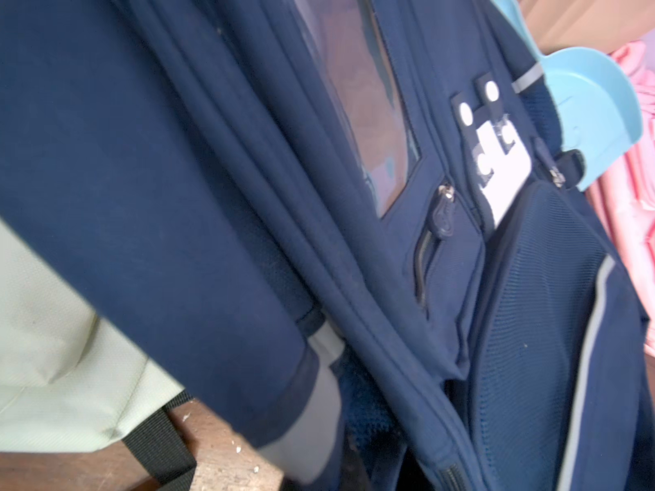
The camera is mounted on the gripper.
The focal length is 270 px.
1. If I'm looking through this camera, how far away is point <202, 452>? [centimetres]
Roughly 16.4 cm from the viewpoint.
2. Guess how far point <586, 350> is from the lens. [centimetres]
Somewhere near 17.4 cm.
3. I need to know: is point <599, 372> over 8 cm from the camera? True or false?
True.
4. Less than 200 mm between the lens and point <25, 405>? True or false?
True.
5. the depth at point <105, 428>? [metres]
0.132 m or so.
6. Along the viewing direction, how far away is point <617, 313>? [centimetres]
Somewhere near 19.9 cm.
